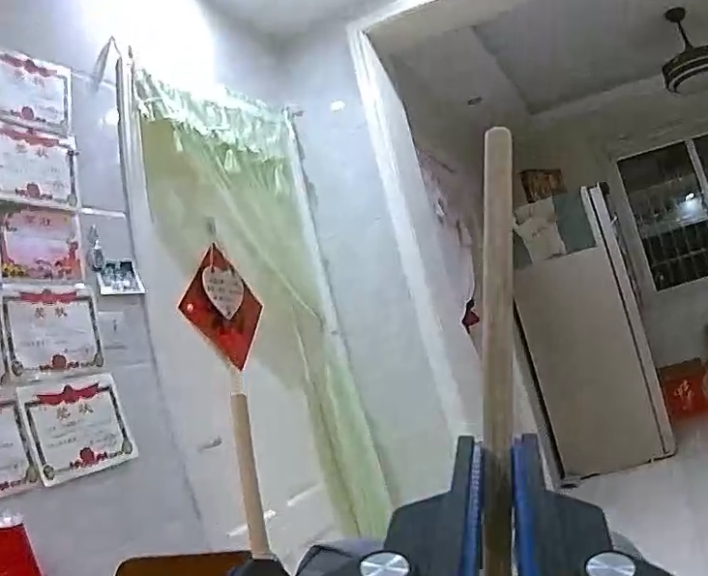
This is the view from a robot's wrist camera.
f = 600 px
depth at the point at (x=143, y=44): 1718 mm
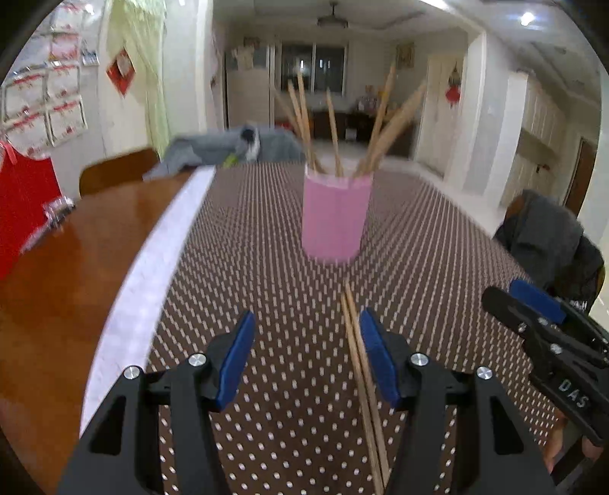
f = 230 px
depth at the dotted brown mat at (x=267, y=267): 282 mm
